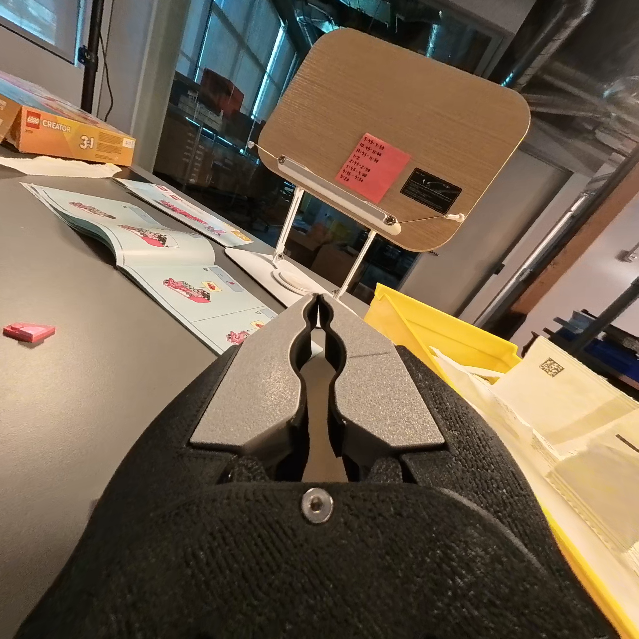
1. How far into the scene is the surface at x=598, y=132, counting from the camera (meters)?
2.845 meters from the camera.
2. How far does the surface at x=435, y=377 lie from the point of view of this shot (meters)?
The depth is 0.083 meters.
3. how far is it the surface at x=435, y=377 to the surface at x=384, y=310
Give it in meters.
Looks like 0.182 meters.
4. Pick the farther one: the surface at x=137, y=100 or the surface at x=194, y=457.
I think the surface at x=137, y=100.
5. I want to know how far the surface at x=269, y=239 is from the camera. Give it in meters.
Somewhere near 3.658 meters.
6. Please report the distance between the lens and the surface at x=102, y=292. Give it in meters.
I'd estimate 0.227 meters.
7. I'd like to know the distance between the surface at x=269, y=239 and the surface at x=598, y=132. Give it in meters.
About 3.847 meters apart.
